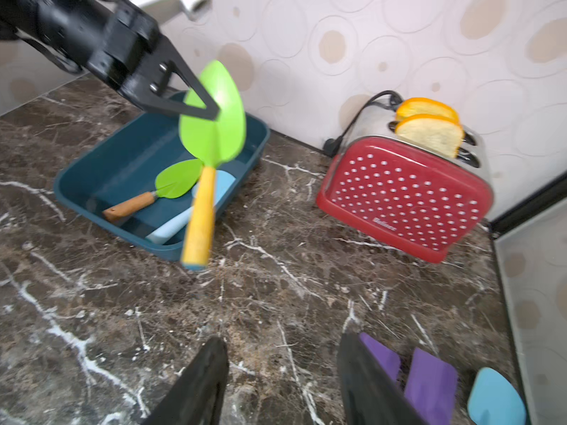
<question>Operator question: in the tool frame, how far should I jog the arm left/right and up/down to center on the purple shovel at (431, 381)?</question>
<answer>It's 8.5 in to the right and 10.9 in down in the gripper's frame.</answer>
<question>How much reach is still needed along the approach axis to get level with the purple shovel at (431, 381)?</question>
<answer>Approx. 5.8 in.</answer>
